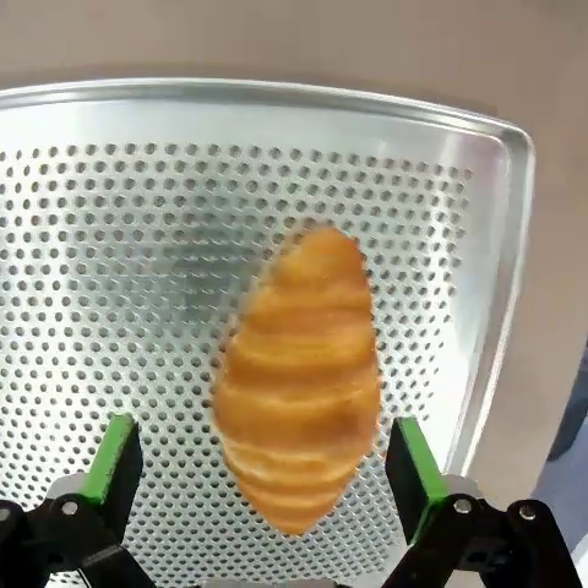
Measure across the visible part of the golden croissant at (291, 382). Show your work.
True size ≈ 6.4 cm
Edge pixels: (214, 389), (378, 375)
Size in the image = sqrt((378 - 214)^2 + (389 - 375)^2) = 165 px
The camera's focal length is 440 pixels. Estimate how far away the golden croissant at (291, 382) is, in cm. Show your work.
Distance = focal length * true size / size in the image = 440 * 6.4 / 165 = 17.1 cm
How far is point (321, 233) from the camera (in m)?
0.16
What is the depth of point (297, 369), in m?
0.16
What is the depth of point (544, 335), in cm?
21.6
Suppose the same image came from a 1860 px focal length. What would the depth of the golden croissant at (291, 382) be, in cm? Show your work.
Distance = focal length * true size / size in the image = 1860 * 6.4 / 165 = 72.1 cm
